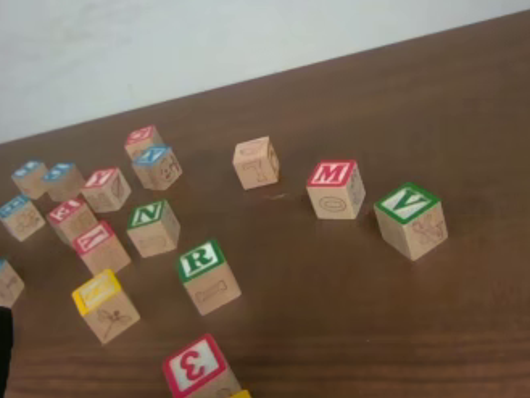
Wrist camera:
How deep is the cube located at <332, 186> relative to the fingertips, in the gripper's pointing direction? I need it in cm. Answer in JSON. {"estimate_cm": 24.3}
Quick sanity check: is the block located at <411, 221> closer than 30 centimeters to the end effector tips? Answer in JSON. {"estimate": true}
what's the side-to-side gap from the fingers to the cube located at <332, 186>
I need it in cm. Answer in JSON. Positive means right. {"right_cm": 5.4}
